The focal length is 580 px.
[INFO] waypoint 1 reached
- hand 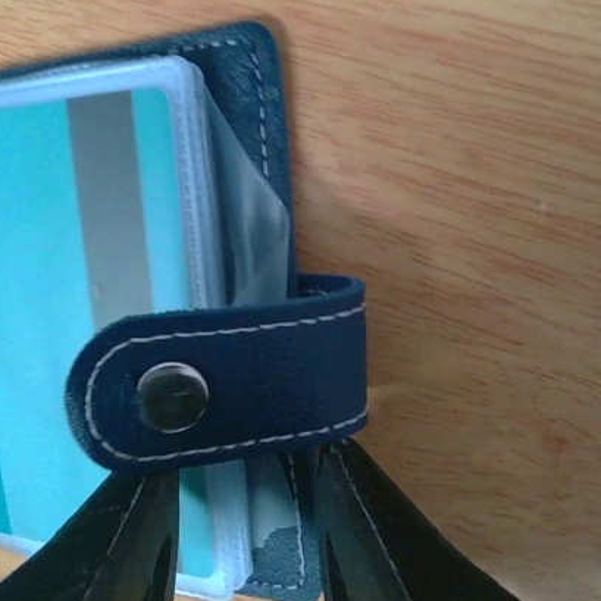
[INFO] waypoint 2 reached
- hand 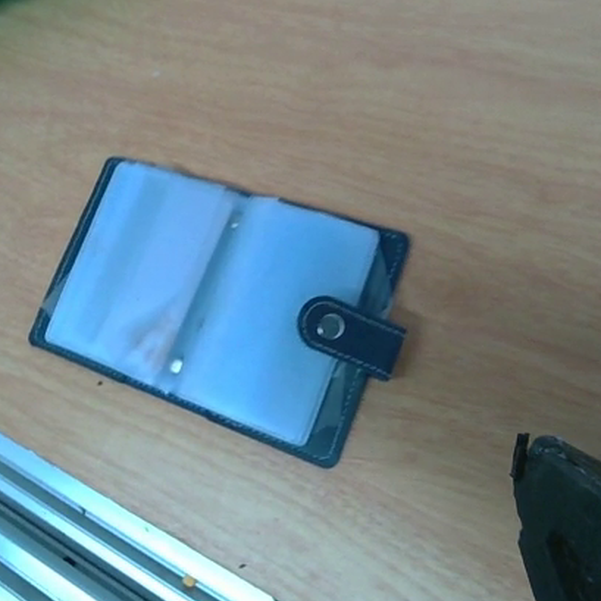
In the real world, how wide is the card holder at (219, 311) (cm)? Best guess: 10.0cm.
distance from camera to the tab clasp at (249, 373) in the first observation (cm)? It's 7.5cm away.
